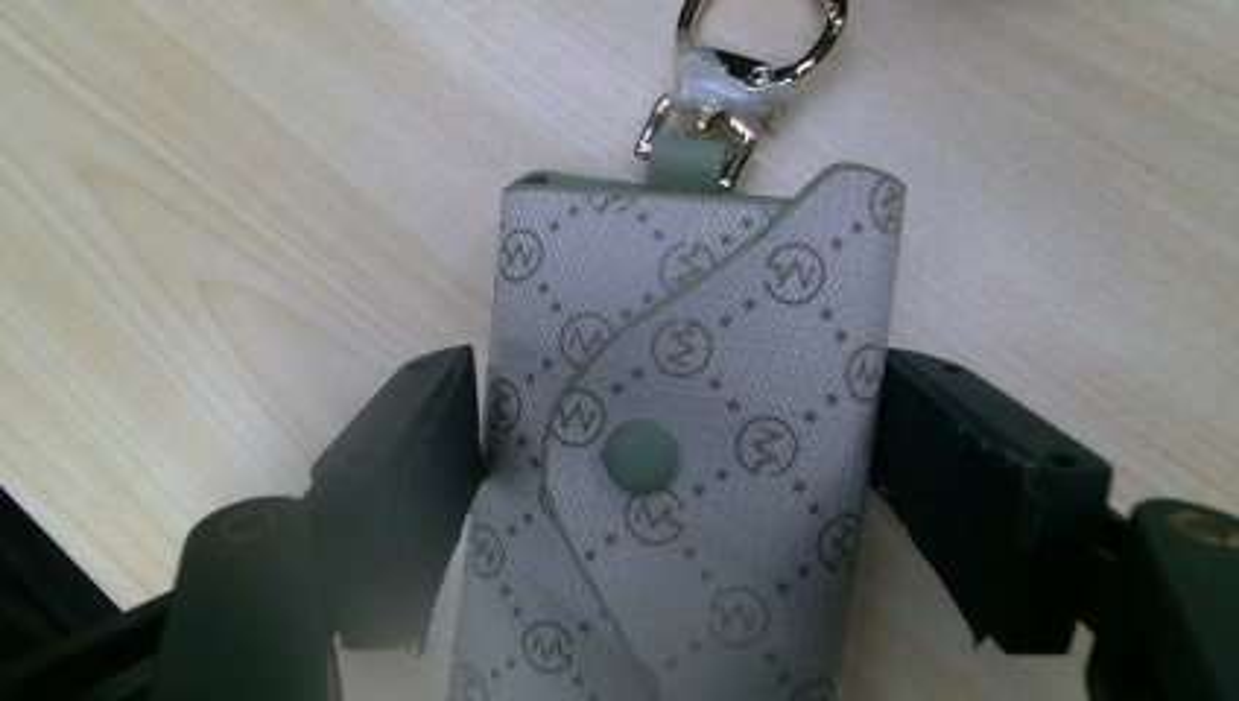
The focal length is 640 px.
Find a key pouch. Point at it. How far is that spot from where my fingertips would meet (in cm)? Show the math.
Where the fingertips would meet: at (668, 387), depth ≈ 11.2 cm
Key pouch: at (694, 305), depth ≈ 9.0 cm
Ahead = object depth - fingertip depth = 9.0 - 11.2 = -2.2 cm
Right of the fingertips ≈ 0.2 cm
Down from the fingertips ≈ -1.3 cm
Distance = sqrt(ahead^2 + right^2 + down^2) = sqrt((-2.2)^2 + 0.2^2 + (-1.3)^2) = 2.6 cm
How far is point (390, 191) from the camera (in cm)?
12.8
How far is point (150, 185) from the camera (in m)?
0.139
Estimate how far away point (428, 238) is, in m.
0.126
